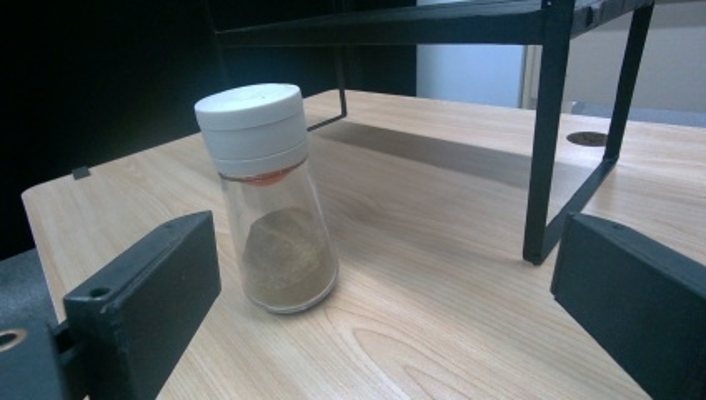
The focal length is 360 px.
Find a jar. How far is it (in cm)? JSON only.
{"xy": [250, 120], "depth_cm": 17.3}
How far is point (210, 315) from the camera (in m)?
0.248
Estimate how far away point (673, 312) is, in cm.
6.4
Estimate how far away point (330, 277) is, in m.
0.239
